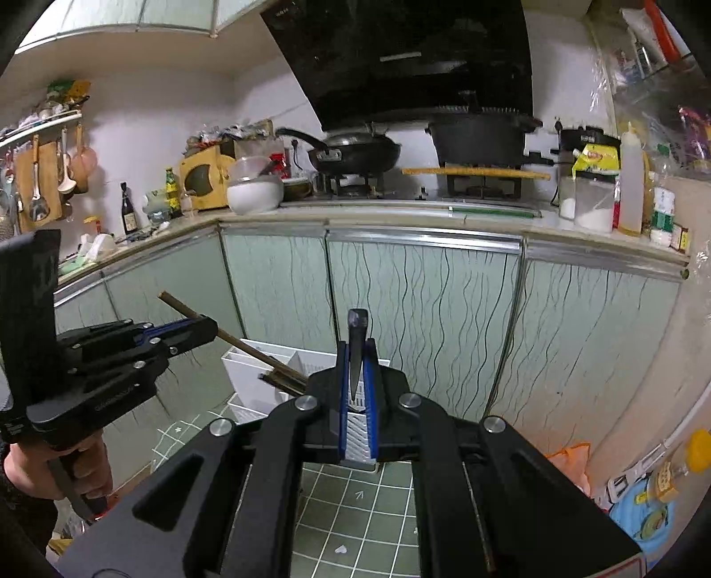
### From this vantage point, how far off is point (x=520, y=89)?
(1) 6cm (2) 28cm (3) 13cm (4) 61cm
4

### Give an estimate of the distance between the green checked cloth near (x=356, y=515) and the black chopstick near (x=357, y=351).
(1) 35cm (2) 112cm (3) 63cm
1

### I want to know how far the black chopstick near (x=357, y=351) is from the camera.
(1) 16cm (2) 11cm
2

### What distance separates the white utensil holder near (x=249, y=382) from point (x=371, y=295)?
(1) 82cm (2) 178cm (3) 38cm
3

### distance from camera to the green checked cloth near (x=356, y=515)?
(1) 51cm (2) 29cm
2

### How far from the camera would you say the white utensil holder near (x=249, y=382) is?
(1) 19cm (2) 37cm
2

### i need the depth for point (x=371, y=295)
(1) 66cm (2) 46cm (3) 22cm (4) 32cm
1

